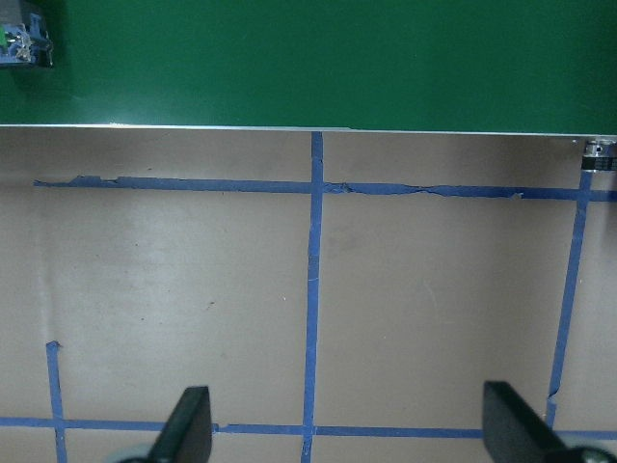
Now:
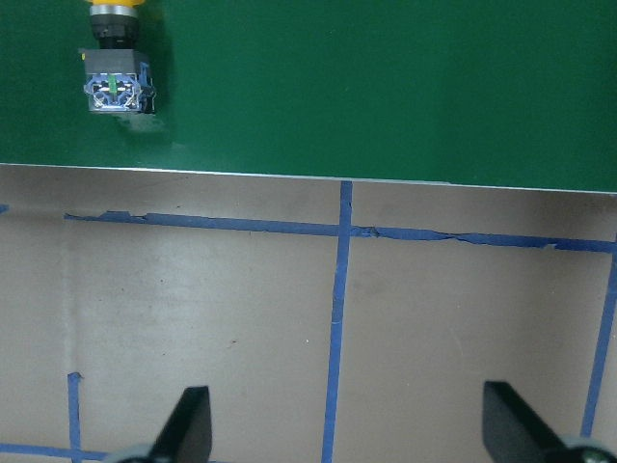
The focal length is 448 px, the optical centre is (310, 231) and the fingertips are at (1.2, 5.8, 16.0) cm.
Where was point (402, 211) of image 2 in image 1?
[373, 166]
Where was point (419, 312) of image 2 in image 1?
[393, 265]
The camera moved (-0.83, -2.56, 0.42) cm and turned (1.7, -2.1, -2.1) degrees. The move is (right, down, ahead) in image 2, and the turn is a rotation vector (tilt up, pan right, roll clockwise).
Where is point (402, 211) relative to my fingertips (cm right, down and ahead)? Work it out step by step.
Same point in image 1: (373, 166)
Lens distortion: small
With the camera's turn undone = (373, 166) rotated by (-1.7, 2.1, 2.1) degrees = (392, 182)
Disparity in y = 182 - 211 = -29 px
Pixels from centre = 182 - 231 = -49 px
Depth = (focal length * move down - pixels from centre * move ahead) / disparity = (448 * (-2.56) - (-49) * 0.42) / (-29) = (-1146.88 - (-20.58)) / (-29) = -1126.3 / (-29) = 38.8 cm
Right of the camera = (x - centre x) * depth / focal length = (402 - 310) * 38.8 / 448 = 8.0 cm
Down from the camera = (y - centre y) * depth / focal length = (211 - 231) * 38.8 / 448 = -1.7 cm
From the fingertips = (right, down, depth) - fingertips = (8.0, -1.7, 38.8) - (1.2, 5.8, 16.0) = (6.8, -7.5, 22.8) cm
Between the fingers? no
